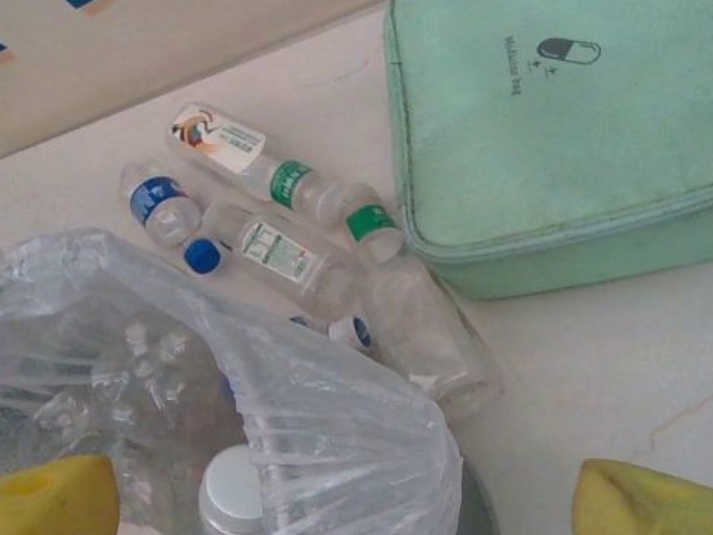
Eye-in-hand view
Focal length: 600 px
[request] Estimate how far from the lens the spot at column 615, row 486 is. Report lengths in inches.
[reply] ~3.2 in
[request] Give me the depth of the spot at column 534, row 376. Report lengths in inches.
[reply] ~16.3 in
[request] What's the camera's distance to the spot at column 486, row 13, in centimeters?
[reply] ~42.6 cm
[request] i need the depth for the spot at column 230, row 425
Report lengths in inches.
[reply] ~11.7 in
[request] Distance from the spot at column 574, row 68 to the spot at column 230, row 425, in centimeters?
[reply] ~29.8 cm
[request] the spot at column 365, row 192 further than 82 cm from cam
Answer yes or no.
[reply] no
